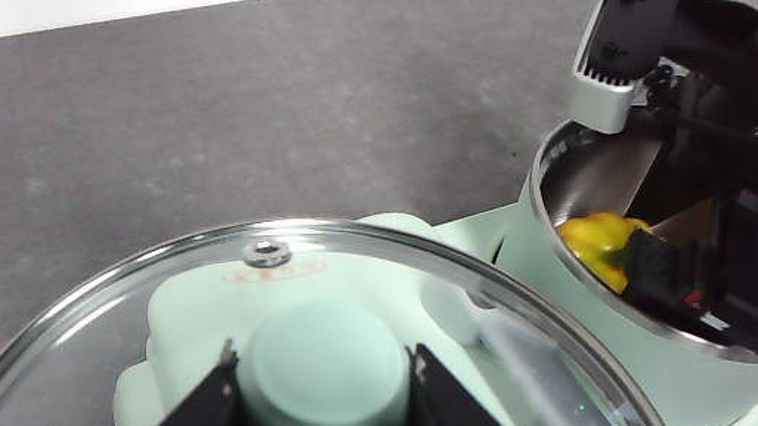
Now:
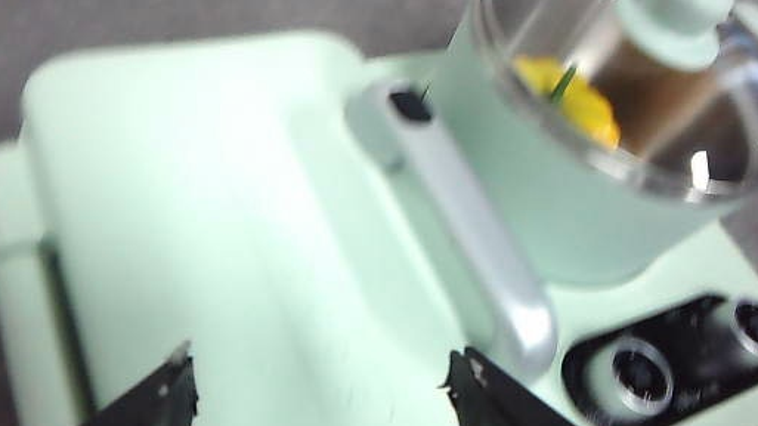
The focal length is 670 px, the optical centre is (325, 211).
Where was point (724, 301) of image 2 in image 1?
out of view
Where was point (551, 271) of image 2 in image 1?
hidden
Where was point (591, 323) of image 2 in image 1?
out of view
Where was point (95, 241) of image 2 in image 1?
out of view
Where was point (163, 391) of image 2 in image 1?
on the gripper
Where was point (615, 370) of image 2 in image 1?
out of view
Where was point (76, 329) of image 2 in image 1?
out of view
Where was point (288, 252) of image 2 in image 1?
out of view
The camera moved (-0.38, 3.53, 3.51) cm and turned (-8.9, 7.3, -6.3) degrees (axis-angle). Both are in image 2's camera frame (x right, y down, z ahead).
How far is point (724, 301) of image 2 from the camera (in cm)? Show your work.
In image 1: out of view, so can't triangulate
Depth ~ 36.4 cm
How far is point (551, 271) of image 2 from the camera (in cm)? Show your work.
In image 1: hidden, so can't triangulate
Depth ~ 33.4 cm
